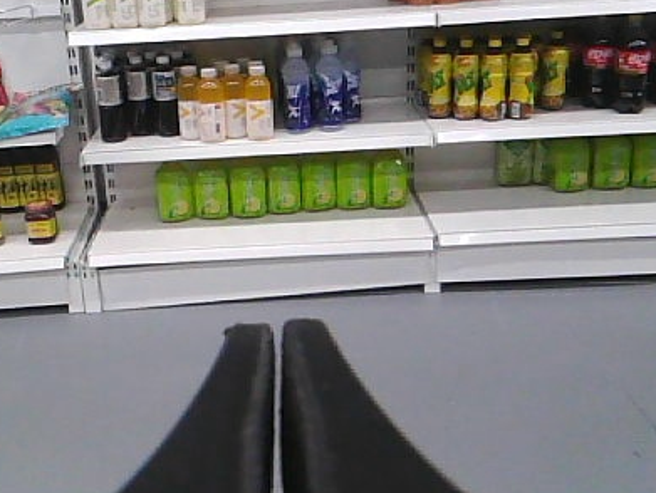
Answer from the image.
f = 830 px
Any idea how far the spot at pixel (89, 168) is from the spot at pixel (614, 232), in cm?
Roughly 133.6 centimeters.

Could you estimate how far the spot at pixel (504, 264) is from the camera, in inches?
It's roughly 81.5 inches from the lens.

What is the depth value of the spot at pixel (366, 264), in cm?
About 203.8 centimeters.

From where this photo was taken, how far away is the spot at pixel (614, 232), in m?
The depth is 2.047 meters.

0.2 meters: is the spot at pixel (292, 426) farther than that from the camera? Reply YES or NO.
NO

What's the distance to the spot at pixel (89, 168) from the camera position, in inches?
The depth is 85.8 inches.

